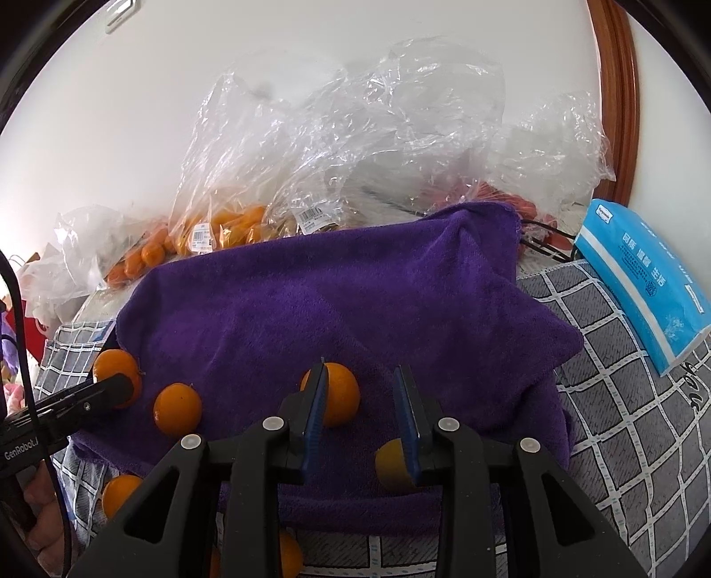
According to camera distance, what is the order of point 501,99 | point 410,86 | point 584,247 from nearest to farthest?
point 501,99 < point 410,86 < point 584,247

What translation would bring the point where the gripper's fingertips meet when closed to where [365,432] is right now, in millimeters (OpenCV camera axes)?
(1, 32, 3)

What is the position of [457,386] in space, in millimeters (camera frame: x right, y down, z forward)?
(55, 48, 145)

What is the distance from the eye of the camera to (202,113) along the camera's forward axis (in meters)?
0.22

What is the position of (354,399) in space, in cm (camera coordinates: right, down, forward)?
(-0.3, 4.8, 13.1)

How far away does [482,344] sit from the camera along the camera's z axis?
0.15m

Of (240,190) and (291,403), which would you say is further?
(240,190)

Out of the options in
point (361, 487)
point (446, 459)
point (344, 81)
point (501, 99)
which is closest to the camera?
point (446, 459)

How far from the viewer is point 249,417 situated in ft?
0.48

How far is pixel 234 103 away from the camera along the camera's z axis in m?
0.22

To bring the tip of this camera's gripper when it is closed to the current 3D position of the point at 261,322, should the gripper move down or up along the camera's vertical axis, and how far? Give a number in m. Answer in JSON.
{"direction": "up", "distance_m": 0.021}

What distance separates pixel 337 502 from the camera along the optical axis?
3.35 inches

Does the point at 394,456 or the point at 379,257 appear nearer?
the point at 394,456

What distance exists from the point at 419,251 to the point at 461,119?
11.8 cm

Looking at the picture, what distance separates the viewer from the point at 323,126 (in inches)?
8.83

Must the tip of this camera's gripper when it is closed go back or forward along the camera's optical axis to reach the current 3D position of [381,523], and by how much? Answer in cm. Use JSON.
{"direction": "back", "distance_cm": 5.0}

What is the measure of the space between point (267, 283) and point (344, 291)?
7.5 centimetres

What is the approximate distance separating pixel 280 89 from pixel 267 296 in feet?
0.91

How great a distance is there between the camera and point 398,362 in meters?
0.16

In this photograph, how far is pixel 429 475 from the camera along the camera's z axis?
0.201 feet

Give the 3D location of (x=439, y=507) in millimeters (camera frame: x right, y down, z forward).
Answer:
(29, 76, 78)

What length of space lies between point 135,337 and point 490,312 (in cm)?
30.0

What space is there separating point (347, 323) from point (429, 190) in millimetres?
150

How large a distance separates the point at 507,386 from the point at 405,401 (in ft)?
0.22

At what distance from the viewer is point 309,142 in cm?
25.2

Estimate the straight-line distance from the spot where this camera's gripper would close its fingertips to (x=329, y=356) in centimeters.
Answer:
4.8

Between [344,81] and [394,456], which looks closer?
[394,456]
